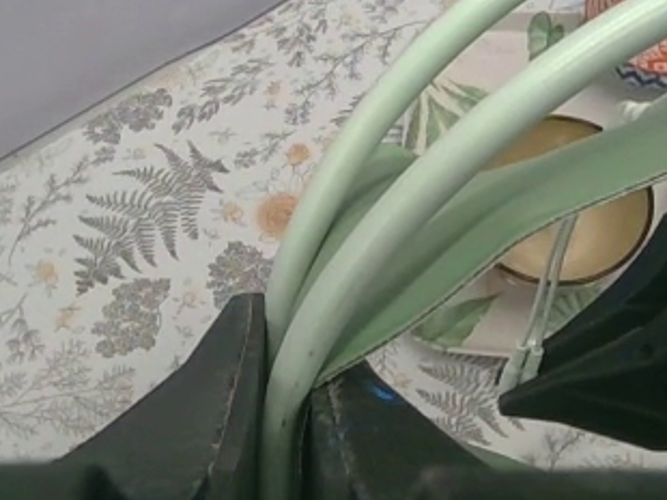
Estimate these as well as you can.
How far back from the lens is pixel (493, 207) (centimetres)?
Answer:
11.3 centimetres.
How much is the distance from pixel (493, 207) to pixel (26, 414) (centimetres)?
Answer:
57.6 centimetres.
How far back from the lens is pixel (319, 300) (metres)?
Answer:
0.107 metres.
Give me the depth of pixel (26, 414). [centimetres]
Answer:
61.7 centimetres.
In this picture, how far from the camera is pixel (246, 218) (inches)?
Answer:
26.5 inches.
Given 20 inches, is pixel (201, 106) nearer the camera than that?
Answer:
No.
